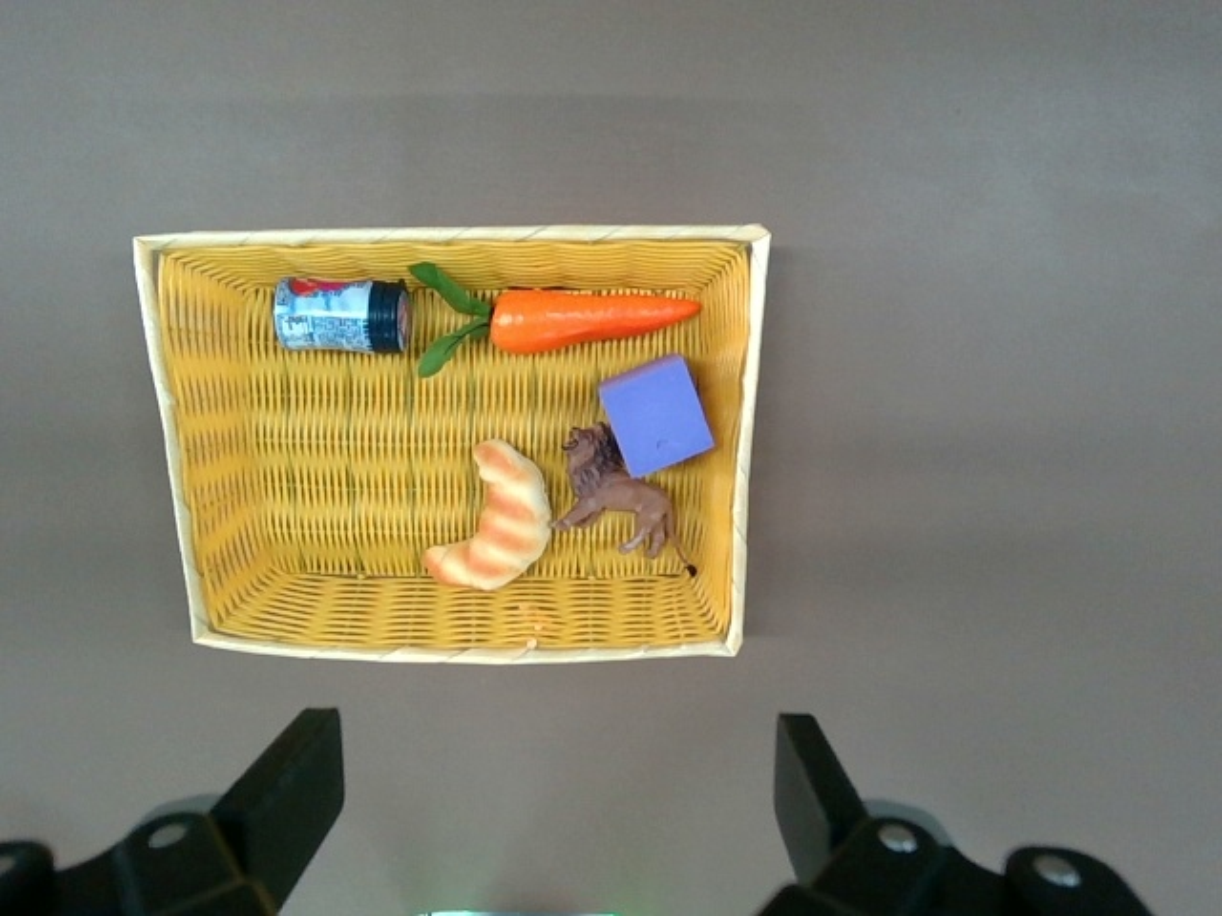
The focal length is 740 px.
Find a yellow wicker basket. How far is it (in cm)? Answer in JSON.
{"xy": [319, 466], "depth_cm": 54.2}
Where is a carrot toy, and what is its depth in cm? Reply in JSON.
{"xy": [527, 319], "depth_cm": 48.7}
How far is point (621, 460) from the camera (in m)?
0.521
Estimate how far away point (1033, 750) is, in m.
0.608
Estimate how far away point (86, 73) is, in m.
0.483
